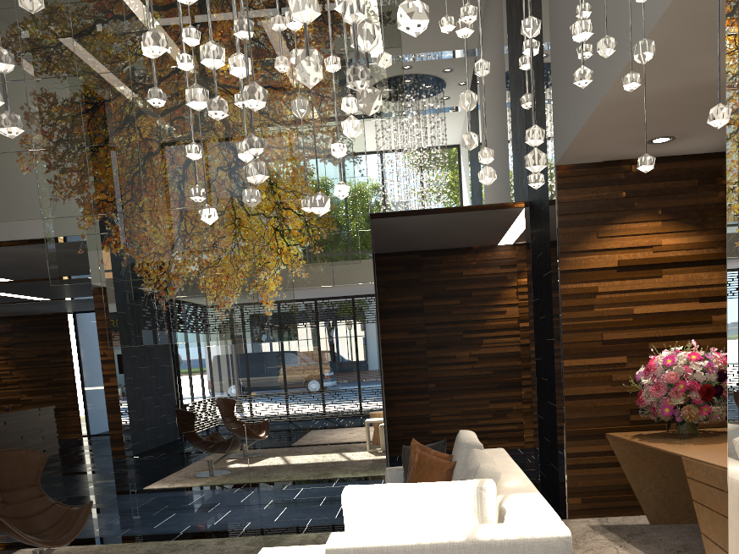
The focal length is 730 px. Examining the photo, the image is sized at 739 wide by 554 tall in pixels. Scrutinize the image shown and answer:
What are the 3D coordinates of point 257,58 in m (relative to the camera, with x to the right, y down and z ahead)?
(-0.91, -1.74, 6.63)

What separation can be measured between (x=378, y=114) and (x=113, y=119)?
2382 millimetres

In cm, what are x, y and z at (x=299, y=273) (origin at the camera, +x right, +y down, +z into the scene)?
(-69, -2, 738)

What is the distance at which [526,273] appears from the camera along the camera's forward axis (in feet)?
33.2

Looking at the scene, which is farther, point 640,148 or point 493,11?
point 493,11

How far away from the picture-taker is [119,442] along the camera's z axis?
7.35 metres

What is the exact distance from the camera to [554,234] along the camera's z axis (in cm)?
597

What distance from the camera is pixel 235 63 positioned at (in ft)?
5.42

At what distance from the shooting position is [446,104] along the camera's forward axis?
743 centimetres

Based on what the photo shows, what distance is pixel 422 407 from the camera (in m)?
10.0

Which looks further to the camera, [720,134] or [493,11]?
[493,11]

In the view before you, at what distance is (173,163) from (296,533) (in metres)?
3.29

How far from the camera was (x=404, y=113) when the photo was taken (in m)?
7.45

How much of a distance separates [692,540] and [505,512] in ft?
7.64

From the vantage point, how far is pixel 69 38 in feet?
22.2

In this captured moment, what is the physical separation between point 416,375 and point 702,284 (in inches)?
195

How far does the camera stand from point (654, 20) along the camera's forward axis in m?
3.49

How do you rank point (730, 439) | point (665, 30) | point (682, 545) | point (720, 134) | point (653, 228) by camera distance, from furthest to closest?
point (653, 228)
point (720, 134)
point (682, 545)
point (665, 30)
point (730, 439)

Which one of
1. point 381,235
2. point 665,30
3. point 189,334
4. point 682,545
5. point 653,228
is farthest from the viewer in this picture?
point 381,235

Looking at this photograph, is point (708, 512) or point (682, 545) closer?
point (708, 512)

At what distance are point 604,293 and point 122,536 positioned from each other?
458cm

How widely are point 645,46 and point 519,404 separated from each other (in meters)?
8.76

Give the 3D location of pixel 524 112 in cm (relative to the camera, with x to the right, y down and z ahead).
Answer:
(146, -151, 737)
